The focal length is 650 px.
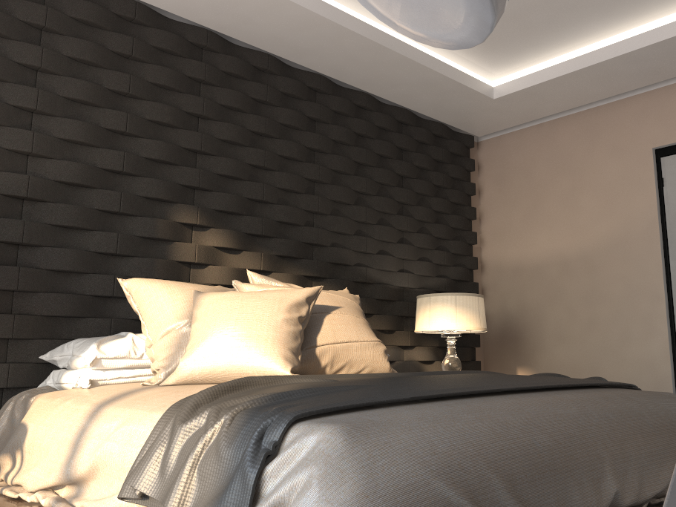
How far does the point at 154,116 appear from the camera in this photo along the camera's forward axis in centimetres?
339

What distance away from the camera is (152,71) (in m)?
3.42

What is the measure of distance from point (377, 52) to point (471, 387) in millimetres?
2570

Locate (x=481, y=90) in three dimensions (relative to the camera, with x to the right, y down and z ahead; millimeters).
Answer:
(982, -1121, 4378)

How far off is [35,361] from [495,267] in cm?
333

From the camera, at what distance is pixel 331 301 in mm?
2797

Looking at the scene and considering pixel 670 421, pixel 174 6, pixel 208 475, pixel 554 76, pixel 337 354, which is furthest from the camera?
pixel 554 76

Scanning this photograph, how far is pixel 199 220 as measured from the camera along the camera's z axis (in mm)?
3477

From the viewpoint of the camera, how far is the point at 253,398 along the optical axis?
66.6 inches

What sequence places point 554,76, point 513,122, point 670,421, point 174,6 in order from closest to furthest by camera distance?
point 670,421 → point 174,6 → point 554,76 → point 513,122

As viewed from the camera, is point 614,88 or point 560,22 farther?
point 614,88

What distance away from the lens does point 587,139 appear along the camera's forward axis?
457 centimetres

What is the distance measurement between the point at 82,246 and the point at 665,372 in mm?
3423

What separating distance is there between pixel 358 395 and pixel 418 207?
3.15m

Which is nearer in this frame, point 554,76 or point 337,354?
point 337,354

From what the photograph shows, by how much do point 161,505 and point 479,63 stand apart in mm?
3579

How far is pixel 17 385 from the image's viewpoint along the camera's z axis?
2.85 meters

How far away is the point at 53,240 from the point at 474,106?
2.91 m

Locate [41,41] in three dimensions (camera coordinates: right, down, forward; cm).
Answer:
(-134, -97, 311)

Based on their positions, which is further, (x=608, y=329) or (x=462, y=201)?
(x=462, y=201)

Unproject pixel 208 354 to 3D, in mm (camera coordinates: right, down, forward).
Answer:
(-447, 349, 2340)

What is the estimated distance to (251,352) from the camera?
2.32m

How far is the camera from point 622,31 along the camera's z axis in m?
3.83
